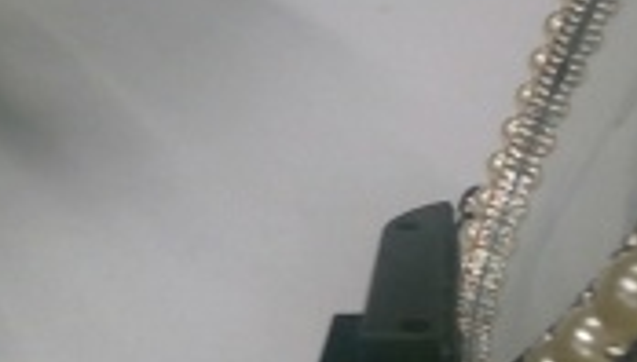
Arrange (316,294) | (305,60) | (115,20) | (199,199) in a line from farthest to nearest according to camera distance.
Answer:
(115,20) → (305,60) → (199,199) → (316,294)

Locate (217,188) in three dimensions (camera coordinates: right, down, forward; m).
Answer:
(-0.026, 0.002, 0.221)

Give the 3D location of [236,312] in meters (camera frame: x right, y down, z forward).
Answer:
(-0.018, 0.031, 0.192)

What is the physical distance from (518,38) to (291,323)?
0.11m

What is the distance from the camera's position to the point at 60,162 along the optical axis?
9.49 inches

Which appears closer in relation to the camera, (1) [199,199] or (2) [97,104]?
(1) [199,199]

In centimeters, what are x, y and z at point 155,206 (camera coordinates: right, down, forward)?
(-4.2, 0.7, 22.1)

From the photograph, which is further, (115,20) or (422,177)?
(115,20)

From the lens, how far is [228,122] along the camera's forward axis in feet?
0.78

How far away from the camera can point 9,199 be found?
9.25 inches

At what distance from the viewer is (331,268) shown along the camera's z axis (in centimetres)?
19.5

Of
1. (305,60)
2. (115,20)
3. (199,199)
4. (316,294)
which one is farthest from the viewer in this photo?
(115,20)

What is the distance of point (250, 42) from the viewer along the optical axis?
0.863 feet

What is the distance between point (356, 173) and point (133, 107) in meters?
0.08

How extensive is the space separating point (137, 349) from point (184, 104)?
0.276 feet

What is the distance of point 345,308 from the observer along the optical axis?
0.608 ft

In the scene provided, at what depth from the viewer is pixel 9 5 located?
304mm

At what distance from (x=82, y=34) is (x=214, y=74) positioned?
0.06 m

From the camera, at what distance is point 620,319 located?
0.07m

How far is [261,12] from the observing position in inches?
10.77

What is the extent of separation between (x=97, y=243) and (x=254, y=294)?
4.8 centimetres

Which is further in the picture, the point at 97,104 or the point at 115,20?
the point at 115,20
